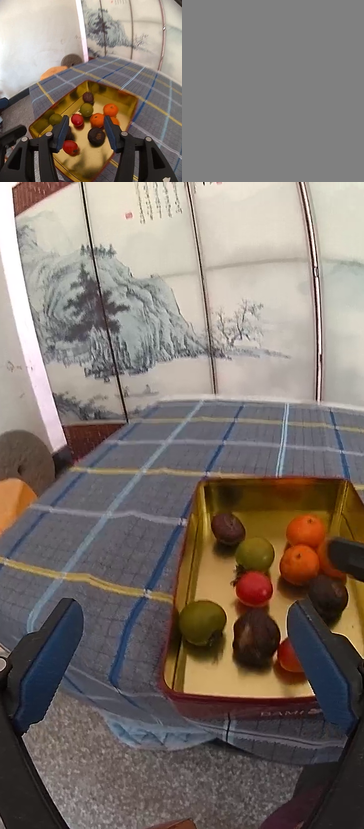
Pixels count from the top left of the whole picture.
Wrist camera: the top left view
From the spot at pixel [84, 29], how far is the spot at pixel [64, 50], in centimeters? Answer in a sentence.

The actual distance between the spot at pixel [84, 29] and the spot at pixel [64, 50] is close to 60.2 centimeters.

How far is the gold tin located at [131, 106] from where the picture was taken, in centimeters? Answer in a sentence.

In camera coordinates, the gold tin located at [131, 106] has a depth of 22.8 centimeters.

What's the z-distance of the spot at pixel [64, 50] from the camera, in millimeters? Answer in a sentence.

Looking through the camera, the spot at pixel [64, 50] is about 1485 millimeters away.

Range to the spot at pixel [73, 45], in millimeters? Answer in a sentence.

Seen from the camera, the spot at pixel [73, 45] lies at a depth of 1555 millimeters.

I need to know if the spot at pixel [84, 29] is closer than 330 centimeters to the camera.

yes

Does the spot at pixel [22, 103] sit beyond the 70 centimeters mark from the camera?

yes

